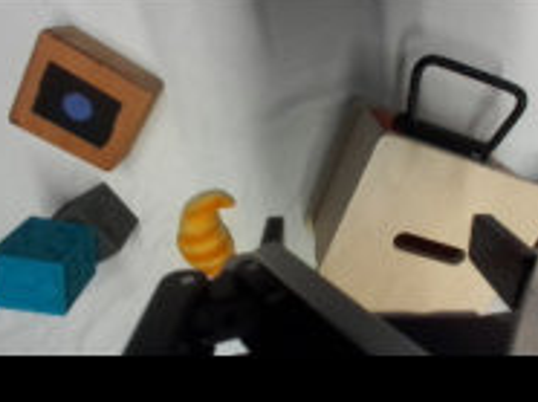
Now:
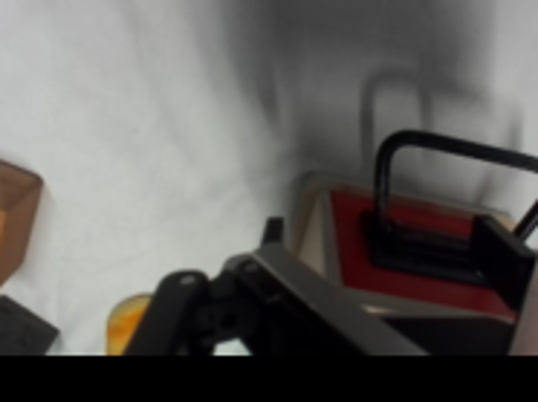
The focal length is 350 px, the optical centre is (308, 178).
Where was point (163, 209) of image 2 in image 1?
[246, 117]
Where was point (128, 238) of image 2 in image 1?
[214, 139]
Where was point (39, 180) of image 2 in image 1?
[161, 84]
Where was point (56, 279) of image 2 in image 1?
[150, 171]
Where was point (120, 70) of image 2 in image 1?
[240, 6]
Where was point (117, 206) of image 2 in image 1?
[212, 111]
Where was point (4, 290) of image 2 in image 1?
[109, 176]
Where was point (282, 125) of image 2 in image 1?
[342, 58]
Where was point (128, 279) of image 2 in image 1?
[206, 175]
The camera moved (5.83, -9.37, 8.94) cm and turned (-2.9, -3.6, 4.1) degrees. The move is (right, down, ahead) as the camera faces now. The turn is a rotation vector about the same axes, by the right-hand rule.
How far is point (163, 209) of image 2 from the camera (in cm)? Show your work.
In image 1: (246, 117)
Lens distortion: small
With the camera's turn undone = (246, 117) rotated by (2.9, 3.6, -4.1) degrees = (263, 103)
Disparity in y = 103 − 209 = -106 px
Pixels from centre = 103 − 178 = -75 px
Depth = (focal length × move down − pixels from centre × move ahead) ÷ disparity = (350 × (-9.37) − (-75) × 8.94) ÷ (-106) = (-3279.5 − (-670.5)) ÷ (-106) = -2609 ÷ (-106) = 24.6 cm
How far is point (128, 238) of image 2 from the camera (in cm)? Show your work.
In image 1: (214, 139)
Lens distortion: small
With the camera's turn undone = (214, 139) rotated by (2.9, 3.6, -4.1) degrees = (234, 128)
Disparity in y = 128 − 238 = -110 px
Pixels from centre = 128 − 178 = -50 px
Depth = (focal length × move down − pixels from centre × move ahead) ÷ disparity = (350 × (-9.37) − (-50) × 8.94) ÷ (-110) = (-3279.5 − (-447)) ÷ (-110) = -2832.5 ÷ (-110) = 25.8 cm
